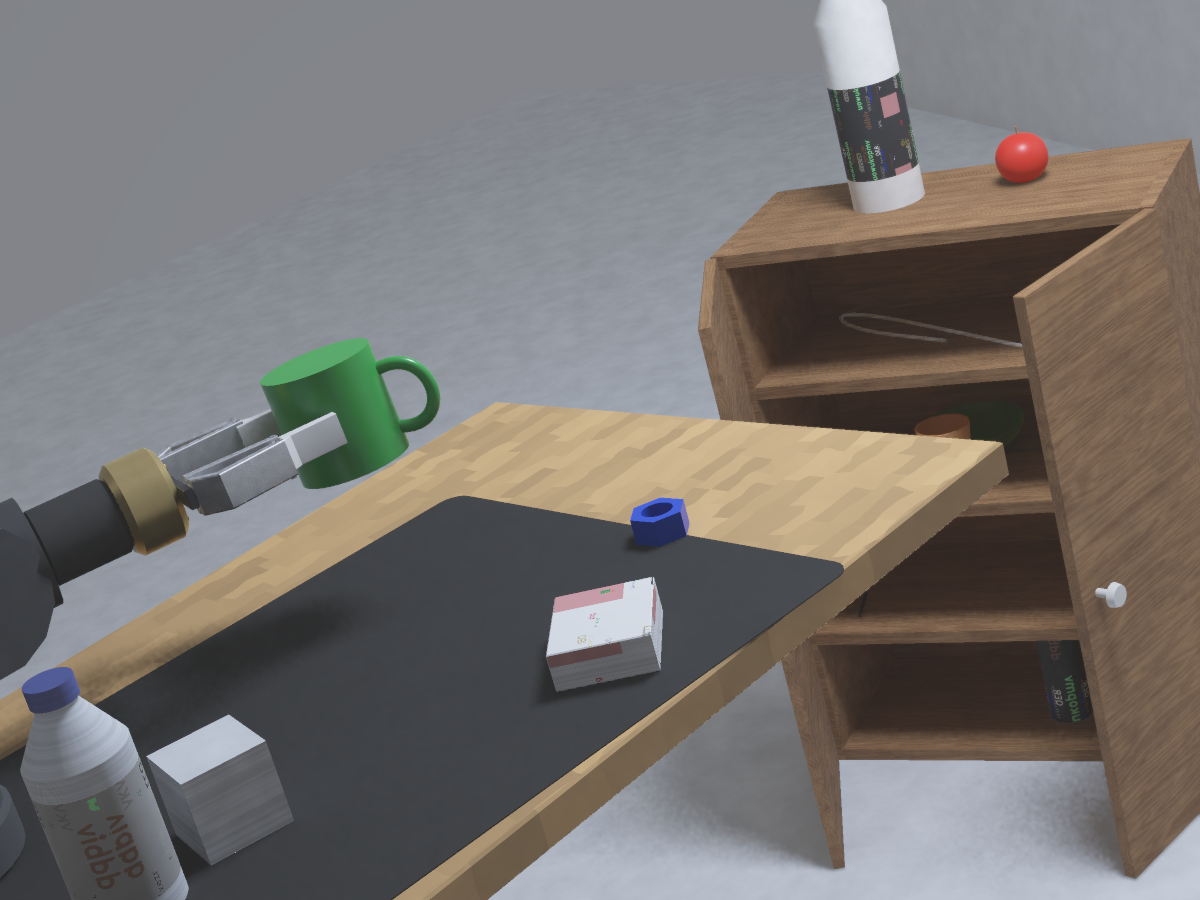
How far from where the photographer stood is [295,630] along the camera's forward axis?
1578 mm

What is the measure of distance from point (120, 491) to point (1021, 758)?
1532 millimetres

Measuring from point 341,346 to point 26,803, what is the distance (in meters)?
0.394

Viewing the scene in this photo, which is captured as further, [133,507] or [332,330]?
[332,330]

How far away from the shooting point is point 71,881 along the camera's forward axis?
4.013 ft

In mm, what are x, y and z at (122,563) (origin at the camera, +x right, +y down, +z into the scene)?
(-944, 224, 4167)

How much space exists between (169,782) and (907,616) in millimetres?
1561

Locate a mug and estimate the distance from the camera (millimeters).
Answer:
(354, 404), 1511 millimeters

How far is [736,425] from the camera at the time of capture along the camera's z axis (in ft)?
5.708

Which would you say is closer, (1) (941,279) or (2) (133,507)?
(2) (133,507)

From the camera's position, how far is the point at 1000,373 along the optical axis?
2454mm

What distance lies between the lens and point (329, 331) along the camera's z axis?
533.8cm

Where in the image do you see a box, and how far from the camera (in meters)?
[605,634], 1.372 meters

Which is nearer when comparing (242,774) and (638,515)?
(242,774)

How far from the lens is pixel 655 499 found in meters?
1.581

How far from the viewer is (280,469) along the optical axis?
1.465 metres

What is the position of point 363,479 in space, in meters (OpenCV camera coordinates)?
(-0.478, 0.060, 4.261)

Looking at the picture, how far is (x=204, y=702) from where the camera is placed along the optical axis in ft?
4.924

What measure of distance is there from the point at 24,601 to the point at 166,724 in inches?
5.33
